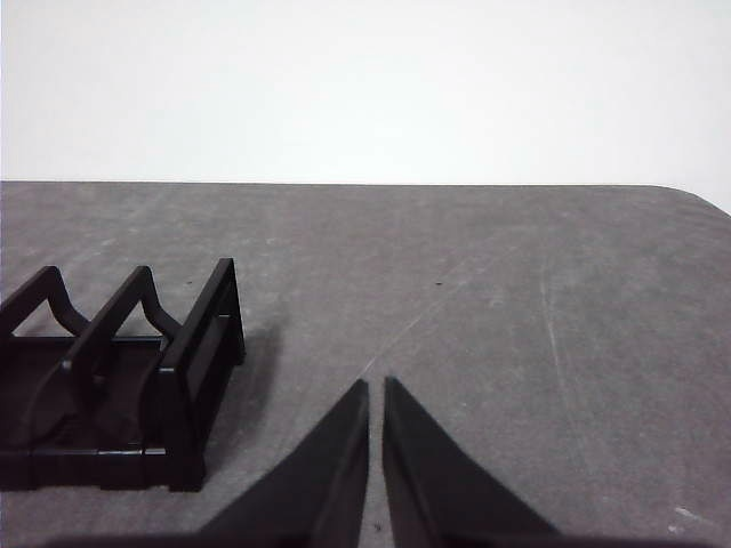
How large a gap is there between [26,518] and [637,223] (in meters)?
0.617

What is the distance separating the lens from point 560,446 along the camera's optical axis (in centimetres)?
29.6

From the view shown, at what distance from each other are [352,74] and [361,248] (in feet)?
0.846

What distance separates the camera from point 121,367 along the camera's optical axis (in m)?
0.343

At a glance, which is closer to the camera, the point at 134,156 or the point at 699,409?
the point at 699,409

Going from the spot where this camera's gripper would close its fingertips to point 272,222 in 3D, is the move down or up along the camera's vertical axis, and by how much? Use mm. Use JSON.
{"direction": "up", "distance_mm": 88}

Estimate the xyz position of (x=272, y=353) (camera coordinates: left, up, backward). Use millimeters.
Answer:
(74, -59, -372)

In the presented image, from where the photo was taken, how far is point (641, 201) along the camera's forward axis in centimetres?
67.2

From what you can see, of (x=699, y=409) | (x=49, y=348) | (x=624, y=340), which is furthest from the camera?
(x=624, y=340)

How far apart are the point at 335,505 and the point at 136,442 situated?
8.83 inches

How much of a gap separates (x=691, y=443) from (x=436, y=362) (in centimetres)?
15.8

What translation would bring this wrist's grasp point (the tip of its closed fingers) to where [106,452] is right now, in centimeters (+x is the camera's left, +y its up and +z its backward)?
(13.5, -6.1, -13.7)

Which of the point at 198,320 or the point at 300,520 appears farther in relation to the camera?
the point at 198,320

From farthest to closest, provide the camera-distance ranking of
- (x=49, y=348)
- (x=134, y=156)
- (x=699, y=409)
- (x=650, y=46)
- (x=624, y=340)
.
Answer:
(x=134, y=156), (x=650, y=46), (x=624, y=340), (x=49, y=348), (x=699, y=409)

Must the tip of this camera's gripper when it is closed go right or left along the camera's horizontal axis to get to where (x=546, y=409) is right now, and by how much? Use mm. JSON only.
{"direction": "right", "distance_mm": 107}

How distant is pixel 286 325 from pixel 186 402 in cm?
15.7

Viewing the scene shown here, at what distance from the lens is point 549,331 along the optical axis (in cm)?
40.0

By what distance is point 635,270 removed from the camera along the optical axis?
0.494 metres

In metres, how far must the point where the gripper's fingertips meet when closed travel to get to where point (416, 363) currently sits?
0.244

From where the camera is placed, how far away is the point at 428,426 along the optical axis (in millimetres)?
95

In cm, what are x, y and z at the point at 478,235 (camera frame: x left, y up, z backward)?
(-11.3, 4.0, -56.4)

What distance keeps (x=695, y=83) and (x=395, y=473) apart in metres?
0.746

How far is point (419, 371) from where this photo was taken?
0.355 m

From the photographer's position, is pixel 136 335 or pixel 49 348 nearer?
pixel 49 348

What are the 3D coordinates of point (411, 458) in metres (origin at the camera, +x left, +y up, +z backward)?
(-0.006, -0.030, -0.084)

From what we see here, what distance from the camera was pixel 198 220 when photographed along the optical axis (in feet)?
1.938

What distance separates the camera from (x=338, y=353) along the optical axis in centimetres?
37.3
